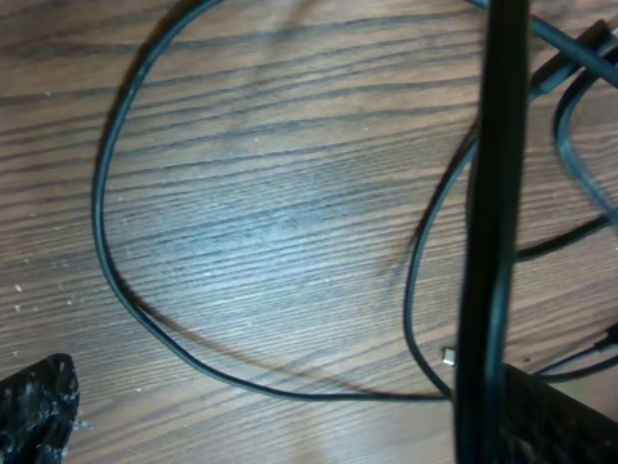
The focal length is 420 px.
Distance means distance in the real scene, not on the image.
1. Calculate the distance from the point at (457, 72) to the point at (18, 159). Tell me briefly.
About 6.2 inches, straight-line.
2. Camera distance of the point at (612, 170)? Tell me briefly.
Roughly 7.7 inches from the viewpoint.
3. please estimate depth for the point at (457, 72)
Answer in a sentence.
I'd say 6.1 inches.
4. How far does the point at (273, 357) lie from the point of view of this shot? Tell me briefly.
Estimated at 8.6 inches.
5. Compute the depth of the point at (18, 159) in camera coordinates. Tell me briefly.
Looks like 5.4 inches.
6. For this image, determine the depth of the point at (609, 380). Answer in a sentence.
It's 11.9 inches away.
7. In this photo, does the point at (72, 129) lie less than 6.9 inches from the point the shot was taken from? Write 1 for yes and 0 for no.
1
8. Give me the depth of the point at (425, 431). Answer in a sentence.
It's about 11.5 inches away.
